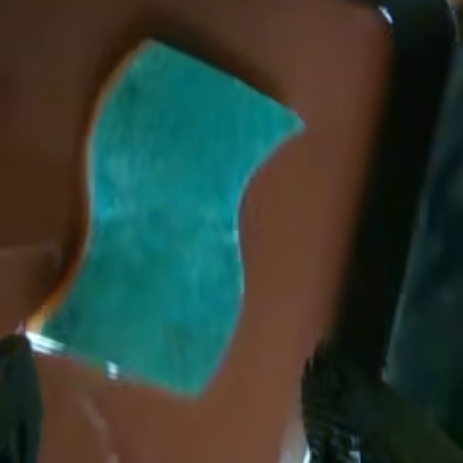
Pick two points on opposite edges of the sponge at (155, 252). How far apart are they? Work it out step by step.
Real size ≈ 11.8 cm
Edges: (114, 378), (216, 67)
Size in pixels = √((216 - 114)² + (378 - 67)²) = 327 px
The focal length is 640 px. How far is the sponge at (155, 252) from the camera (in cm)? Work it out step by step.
Distance from the camera = focal length × real size / size in pixels = 640 × 11.8 / 327 = 23.1 cm
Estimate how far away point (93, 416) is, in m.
0.252
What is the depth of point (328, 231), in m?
0.277
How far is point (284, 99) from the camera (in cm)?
26.6
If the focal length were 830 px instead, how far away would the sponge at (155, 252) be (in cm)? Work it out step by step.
Distance from the camera = focal length × real size / size in pixels = 830 × 11.8 / 327 = 30.0 cm
